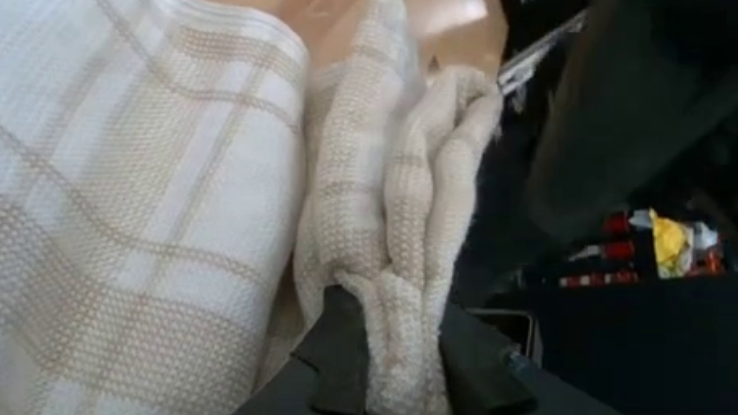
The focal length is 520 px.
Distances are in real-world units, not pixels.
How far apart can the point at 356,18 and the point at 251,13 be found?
0.13 meters

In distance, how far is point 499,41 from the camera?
23.54 inches

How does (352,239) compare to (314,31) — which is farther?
(314,31)

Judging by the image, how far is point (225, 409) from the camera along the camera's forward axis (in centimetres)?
11.4

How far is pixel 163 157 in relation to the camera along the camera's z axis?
13.6 cm

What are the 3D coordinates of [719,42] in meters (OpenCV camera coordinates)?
(0.089, -0.042, 0.140)

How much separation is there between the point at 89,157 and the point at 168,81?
34 mm

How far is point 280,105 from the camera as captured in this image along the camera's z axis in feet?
0.49

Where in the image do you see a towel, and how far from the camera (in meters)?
(402, 301), 0.092 meters

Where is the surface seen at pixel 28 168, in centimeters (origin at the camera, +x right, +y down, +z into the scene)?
(-7.4, -0.8, 10.8)

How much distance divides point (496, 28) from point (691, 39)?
18.82 inches

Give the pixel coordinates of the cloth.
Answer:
[398, 357]

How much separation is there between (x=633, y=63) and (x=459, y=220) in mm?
76

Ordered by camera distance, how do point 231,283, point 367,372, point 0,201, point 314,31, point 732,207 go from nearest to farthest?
point 367,372 < point 0,201 < point 231,283 < point 732,207 < point 314,31

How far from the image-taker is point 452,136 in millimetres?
122

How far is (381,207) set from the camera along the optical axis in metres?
0.11

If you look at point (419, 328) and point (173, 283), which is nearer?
point (419, 328)

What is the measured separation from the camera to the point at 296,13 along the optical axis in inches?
9.05

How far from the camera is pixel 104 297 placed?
4.59 inches
